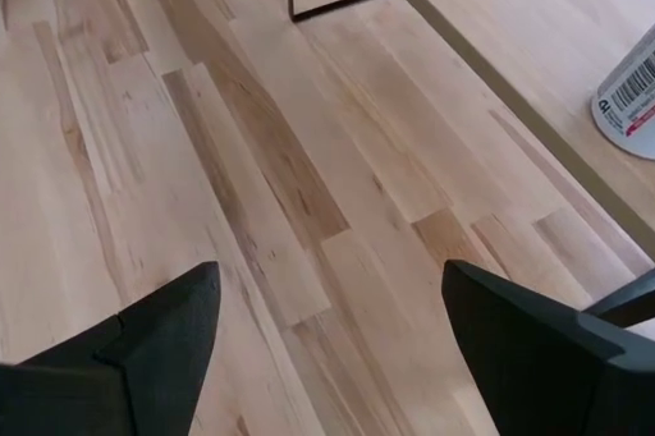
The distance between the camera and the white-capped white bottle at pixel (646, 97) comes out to 6.7 inches.
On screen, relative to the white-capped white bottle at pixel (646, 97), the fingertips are lower.
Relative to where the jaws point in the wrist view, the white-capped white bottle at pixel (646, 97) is 1.5 inches up.
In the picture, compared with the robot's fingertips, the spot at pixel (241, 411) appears lower.
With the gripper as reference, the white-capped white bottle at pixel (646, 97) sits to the right.
